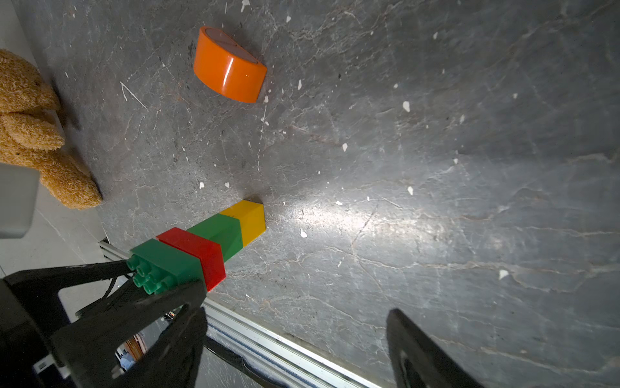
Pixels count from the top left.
Question: Is 4.8 in more than the distance from the fingertips to the yellow brick?
Answer: no

